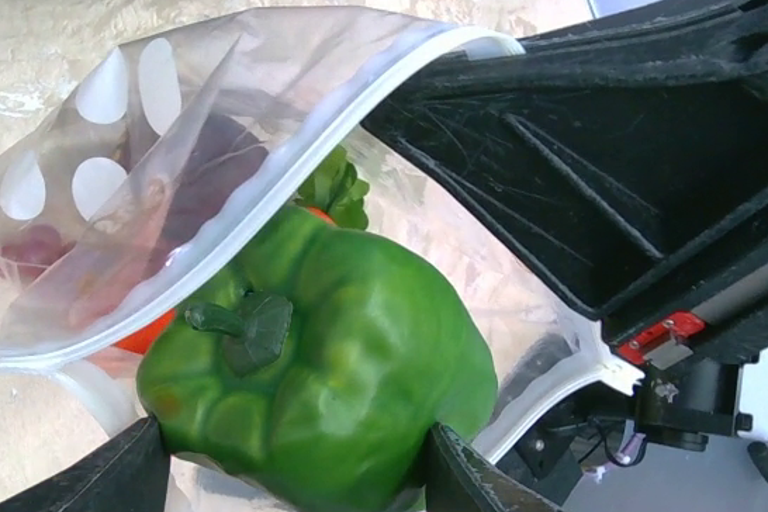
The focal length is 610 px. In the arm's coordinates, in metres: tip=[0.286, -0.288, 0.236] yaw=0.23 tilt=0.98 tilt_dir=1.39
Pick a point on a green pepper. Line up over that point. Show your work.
Green pepper: at (318, 355)
Spot straight below the gripper: (298, 433)
Offset right in the picture ≈ -0.009 m (as if seen from straight overhead; perspective puts the point's pixel right of the landing spot)
Offset up in the picture ≈ 0.020 m
Picture right, in the arm's axes = (cos(yaw), sin(yaw)) = (cos(0.23), sin(0.23)) = (0.974, 0.228)
Picture up, in the arm's axes = (-sin(yaw), cos(yaw)) = (-0.228, 0.974)
Move = offset right * picture right + offset up * picture up = -0.009 * (0.974, 0.228) + 0.020 * (-0.228, 0.974) = (-0.013, 0.017) m
Target = tip + move = (0.286, -0.288) + (-0.013, 0.017) = (0.273, -0.271) m
Distance to move = sqrt((-0.013)^2 + 0.017^2) = 0.021 m
Lined up before moving (within 0.02 m)? 0.021 >= 0.02, so no
